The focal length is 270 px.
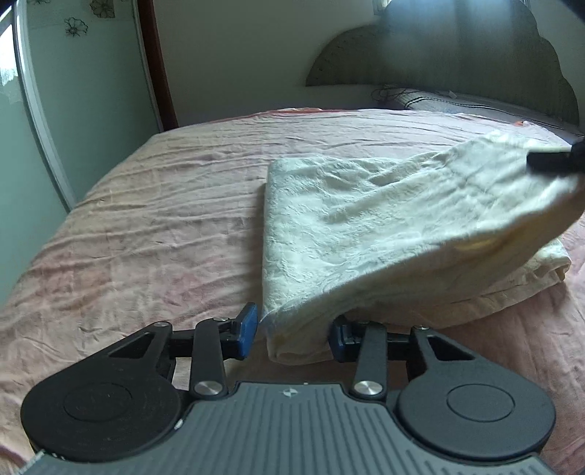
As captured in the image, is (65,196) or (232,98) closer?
(65,196)

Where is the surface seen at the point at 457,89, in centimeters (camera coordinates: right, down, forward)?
(90.9, -85.7, 109.1)

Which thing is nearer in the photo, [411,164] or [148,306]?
[148,306]

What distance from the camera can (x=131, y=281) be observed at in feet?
0.704

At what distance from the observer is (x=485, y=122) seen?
555 mm

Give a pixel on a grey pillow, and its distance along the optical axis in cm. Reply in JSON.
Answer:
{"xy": [457, 101], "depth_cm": 99.6}

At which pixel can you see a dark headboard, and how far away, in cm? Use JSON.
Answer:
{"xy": [457, 59], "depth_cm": 97.9}

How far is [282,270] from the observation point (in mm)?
167

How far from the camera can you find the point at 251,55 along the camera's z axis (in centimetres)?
105.2

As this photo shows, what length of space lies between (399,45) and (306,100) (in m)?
0.576

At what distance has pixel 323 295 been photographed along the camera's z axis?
0.411 feet

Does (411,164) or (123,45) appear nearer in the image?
(411,164)

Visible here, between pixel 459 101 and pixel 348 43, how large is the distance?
0.601m

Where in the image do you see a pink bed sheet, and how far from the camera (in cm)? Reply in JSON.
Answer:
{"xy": [146, 219], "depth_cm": 28.6}

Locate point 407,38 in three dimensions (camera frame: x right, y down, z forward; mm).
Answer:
(577, -1029, 962)

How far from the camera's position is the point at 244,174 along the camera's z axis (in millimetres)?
353

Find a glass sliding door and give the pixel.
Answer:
(46, 108)

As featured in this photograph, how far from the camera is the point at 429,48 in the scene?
0.976 metres

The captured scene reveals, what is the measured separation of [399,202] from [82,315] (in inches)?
11.45

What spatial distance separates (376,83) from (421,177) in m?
1.232

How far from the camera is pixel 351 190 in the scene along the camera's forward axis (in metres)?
0.236
